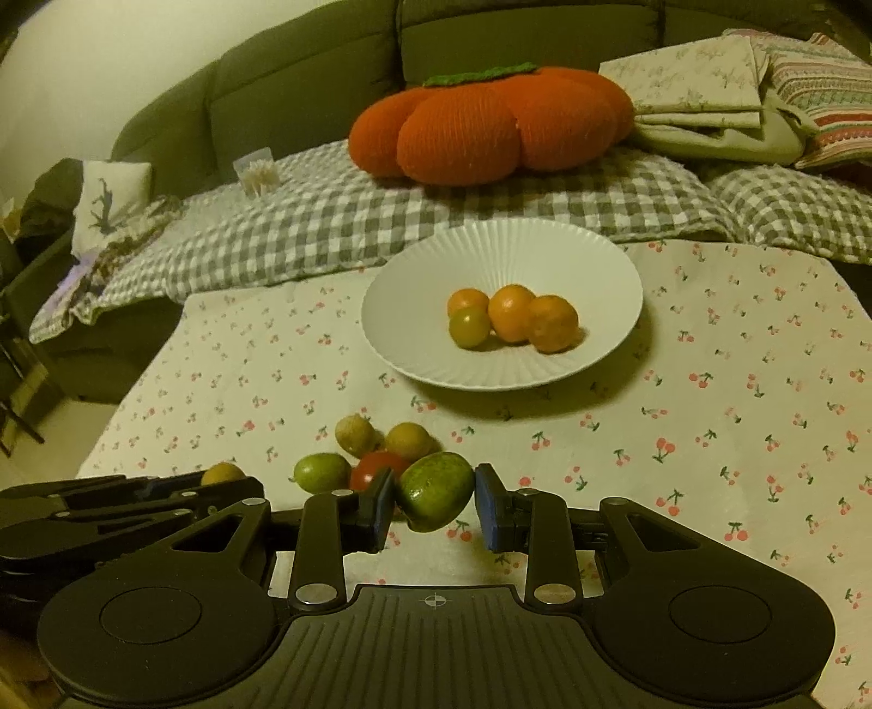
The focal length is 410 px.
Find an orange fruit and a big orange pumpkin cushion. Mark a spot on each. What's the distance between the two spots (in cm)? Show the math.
Orange fruit: pixel (507, 308), depth ≈ 27.9 cm
Big orange pumpkin cushion: pixel (552, 119), depth ≈ 33.0 cm
Gap across the image ≈ 21.5 cm
Depth gap = 33.0 − 27.9 = 5.1 cm
Straight-line distance = √(gap across the image² + depth gap²) = √(21.5² + 5.1²) = 22.1 cm
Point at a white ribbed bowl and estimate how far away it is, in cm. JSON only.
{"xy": [570, 262], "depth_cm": 32.2}
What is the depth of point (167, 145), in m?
0.888
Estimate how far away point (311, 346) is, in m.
0.362
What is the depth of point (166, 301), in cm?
53.8
